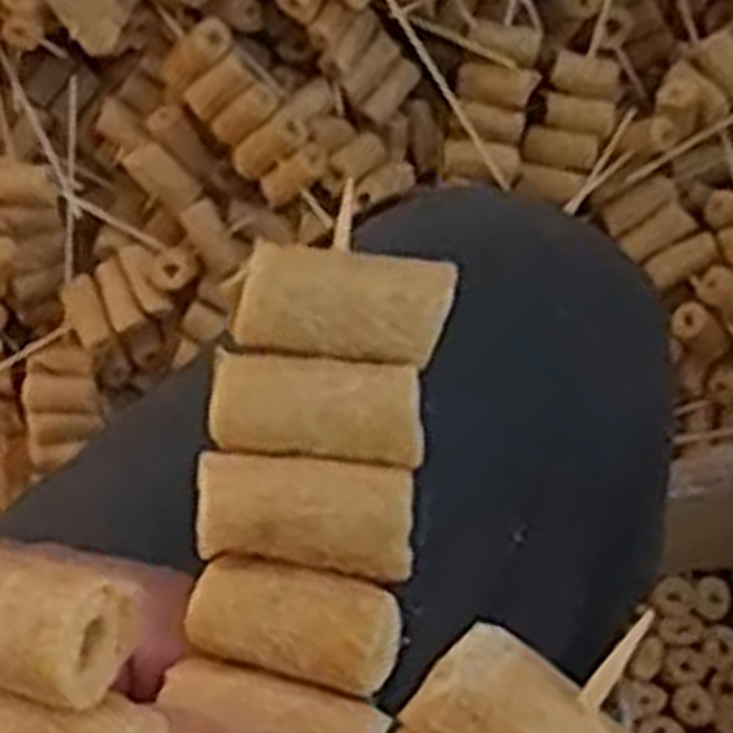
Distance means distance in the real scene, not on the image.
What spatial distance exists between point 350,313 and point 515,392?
15.3cm

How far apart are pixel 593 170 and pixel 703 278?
80mm

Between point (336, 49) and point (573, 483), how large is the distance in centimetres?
38.7

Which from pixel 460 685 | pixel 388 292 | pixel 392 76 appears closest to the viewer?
pixel 460 685

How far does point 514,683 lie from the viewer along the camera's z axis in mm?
181

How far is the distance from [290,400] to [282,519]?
21 millimetres

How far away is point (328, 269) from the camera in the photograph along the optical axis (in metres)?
0.255

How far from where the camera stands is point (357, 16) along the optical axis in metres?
0.726

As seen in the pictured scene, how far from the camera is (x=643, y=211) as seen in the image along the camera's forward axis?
30.98 inches

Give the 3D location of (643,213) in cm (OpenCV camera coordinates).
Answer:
(14.2, -7.8, 78.7)

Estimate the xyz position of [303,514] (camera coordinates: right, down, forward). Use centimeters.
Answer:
(-1.1, 2.5, 24.8)

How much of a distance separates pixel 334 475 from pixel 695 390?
571 millimetres

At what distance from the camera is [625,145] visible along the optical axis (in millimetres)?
776

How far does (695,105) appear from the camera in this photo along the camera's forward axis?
0.769 metres

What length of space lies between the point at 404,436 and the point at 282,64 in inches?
20.89

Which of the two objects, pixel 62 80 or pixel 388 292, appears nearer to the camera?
pixel 388 292

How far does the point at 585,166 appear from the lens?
782mm

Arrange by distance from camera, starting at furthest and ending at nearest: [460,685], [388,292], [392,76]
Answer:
[392,76] > [388,292] > [460,685]

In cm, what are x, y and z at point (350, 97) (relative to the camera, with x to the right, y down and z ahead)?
(-0.9, -13.5, 75.0)

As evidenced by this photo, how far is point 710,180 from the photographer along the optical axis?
2.617 feet

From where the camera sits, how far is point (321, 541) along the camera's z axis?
0.249m

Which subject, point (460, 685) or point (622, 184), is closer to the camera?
point (460, 685)
